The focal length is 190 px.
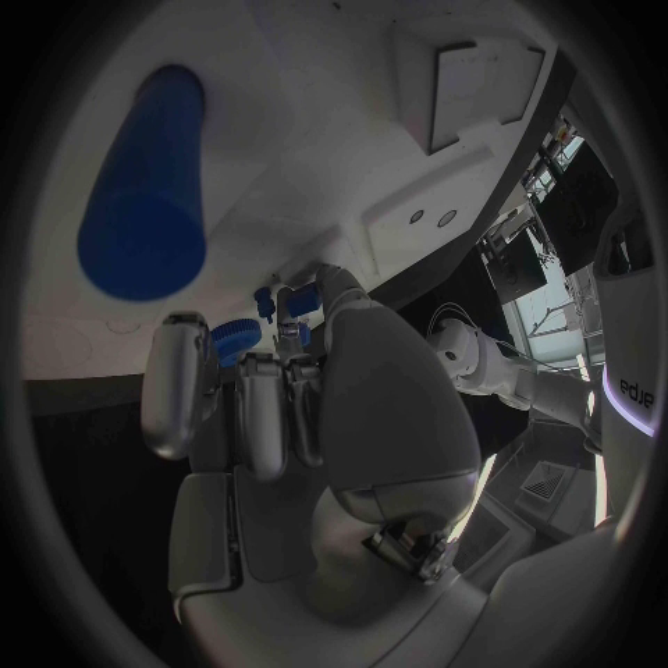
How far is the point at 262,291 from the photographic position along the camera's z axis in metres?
0.134

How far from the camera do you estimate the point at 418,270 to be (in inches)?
11.80

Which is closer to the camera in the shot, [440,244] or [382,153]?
[382,153]

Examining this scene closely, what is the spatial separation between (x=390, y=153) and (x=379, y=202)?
3.2 cm

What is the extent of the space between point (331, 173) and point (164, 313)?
121mm

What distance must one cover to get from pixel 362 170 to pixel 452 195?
9.1 cm

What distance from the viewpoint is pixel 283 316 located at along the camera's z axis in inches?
5.36

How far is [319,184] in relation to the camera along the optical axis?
0.080 metres

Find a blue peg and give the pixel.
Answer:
(145, 209)

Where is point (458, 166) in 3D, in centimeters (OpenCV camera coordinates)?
(9.0, -9.3, 9.2)

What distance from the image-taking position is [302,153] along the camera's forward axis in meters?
0.063

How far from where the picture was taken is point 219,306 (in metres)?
0.124

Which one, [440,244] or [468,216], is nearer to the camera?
[468,216]

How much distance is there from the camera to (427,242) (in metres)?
0.189

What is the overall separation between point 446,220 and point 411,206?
7.1 centimetres

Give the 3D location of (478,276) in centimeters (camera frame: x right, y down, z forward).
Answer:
(113.9, -34.6, 114.6)

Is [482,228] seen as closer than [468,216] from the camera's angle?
No

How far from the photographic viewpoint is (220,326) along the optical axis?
0.146 m
